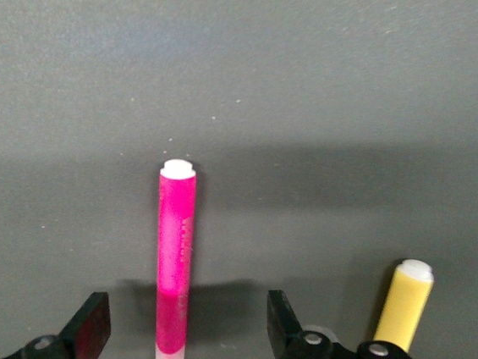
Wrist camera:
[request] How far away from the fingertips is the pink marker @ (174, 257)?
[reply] approx 3.4 cm
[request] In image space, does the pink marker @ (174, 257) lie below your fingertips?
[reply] no
